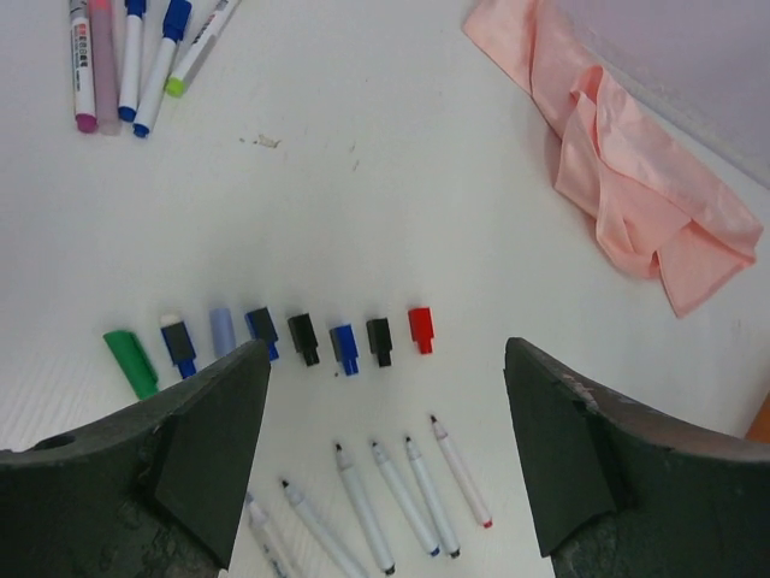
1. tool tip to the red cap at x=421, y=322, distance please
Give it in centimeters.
about 19.0 centimetres
